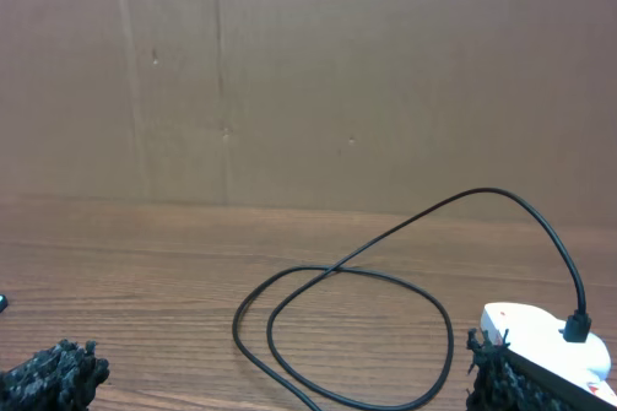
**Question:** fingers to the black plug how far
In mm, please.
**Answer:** 274

